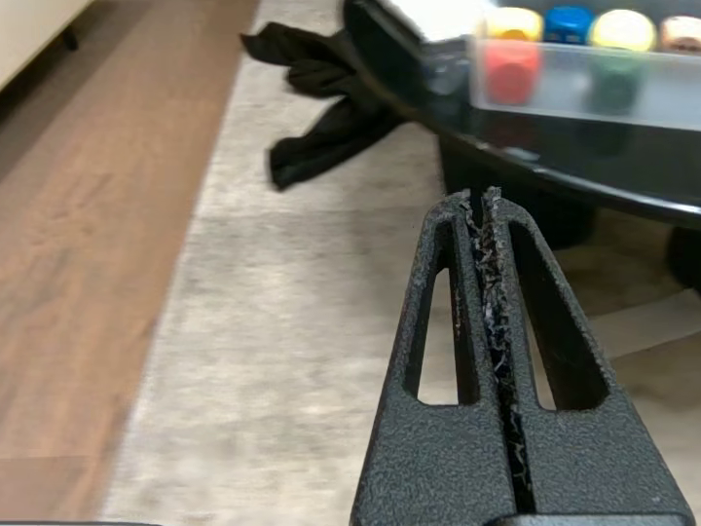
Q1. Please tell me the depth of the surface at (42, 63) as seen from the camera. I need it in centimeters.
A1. About 165.9 cm.

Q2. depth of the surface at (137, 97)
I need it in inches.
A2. About 59.4 in from the camera.

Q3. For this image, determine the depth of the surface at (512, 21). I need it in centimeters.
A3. Around 63.3 cm.

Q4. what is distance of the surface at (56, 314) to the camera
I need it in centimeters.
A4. 103.3 cm or so.

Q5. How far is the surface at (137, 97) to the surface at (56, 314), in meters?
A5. roughly 0.660 m

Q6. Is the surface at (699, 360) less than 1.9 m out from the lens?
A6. yes

